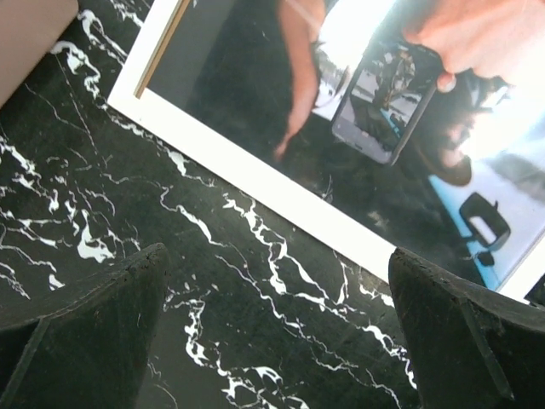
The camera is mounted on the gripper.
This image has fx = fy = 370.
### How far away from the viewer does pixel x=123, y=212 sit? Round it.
The camera is 38 centimetres from pixel x=123, y=212.

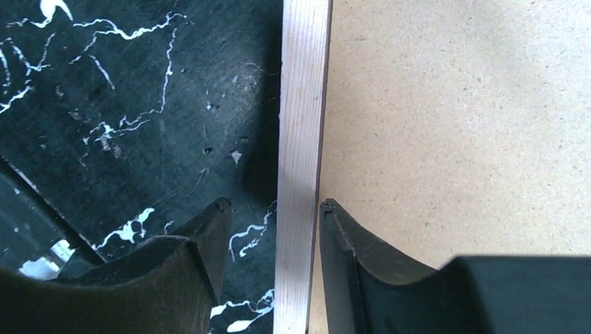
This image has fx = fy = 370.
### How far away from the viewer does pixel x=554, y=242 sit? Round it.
The camera is 16 centimetres from pixel x=554, y=242.

